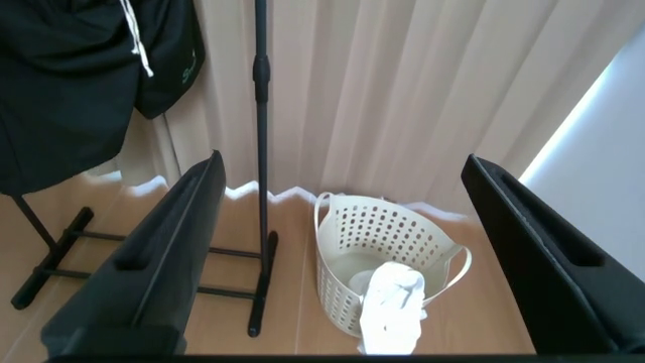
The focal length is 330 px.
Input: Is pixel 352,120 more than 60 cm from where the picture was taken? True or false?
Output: True.
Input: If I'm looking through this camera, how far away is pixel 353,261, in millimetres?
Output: Approx. 1329 mm.
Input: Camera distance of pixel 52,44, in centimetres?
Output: Approx. 56.7 cm.
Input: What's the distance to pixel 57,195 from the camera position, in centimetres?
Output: Approx. 138.4 cm.
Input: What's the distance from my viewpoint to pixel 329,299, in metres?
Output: Approx. 1.066 m.
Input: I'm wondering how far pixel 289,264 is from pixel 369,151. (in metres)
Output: Approx. 0.569 m.
